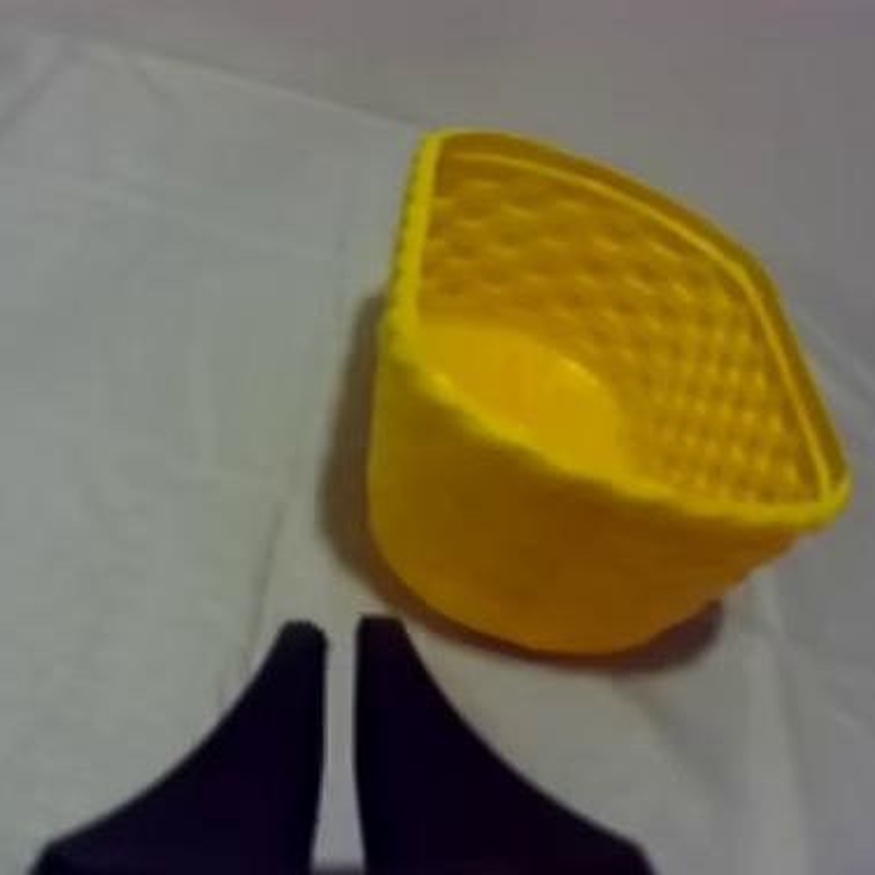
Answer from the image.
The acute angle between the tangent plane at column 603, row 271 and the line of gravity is 8 deg.
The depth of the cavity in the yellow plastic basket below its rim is 10 cm.
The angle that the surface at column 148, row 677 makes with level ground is 0 deg.
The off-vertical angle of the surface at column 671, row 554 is 5 deg.
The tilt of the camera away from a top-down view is 49 deg.
